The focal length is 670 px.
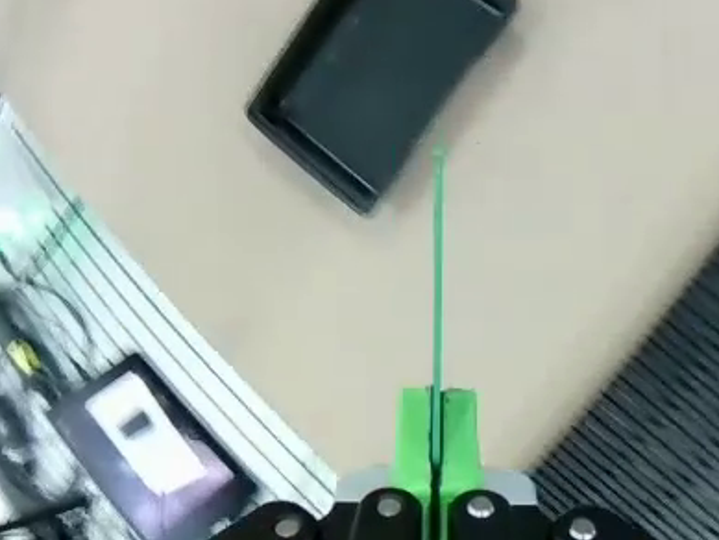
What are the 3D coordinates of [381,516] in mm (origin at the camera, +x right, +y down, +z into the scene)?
(3, 43, 110)

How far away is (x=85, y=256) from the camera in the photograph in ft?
2.801

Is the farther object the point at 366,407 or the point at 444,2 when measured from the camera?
the point at 366,407

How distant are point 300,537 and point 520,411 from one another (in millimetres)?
377

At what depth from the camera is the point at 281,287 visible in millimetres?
542

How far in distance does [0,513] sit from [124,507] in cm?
48.1

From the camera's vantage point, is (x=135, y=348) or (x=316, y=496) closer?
(x=316, y=496)

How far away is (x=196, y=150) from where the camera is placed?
57.5 cm

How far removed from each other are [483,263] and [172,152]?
12.08 inches

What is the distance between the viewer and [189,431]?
2.477 feet

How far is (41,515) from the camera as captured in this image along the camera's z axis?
750 millimetres

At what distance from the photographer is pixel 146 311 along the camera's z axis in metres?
0.802

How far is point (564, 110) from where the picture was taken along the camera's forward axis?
43.1 cm

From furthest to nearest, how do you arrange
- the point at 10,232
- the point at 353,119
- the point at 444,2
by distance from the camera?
1. the point at 10,232
2. the point at 353,119
3. the point at 444,2

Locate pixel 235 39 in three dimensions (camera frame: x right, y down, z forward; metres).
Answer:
(-0.112, -0.200, 0.551)

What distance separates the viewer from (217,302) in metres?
0.574

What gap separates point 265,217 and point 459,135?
0.583ft

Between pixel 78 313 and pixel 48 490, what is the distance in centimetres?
30.3

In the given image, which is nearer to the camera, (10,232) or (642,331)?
(642,331)

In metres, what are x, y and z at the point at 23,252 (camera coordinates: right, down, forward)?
(-0.500, -0.023, 0.896)

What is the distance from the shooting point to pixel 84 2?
25.27 inches

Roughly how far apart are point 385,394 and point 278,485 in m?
0.292

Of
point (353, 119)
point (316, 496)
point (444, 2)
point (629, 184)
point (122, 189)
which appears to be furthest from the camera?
point (316, 496)
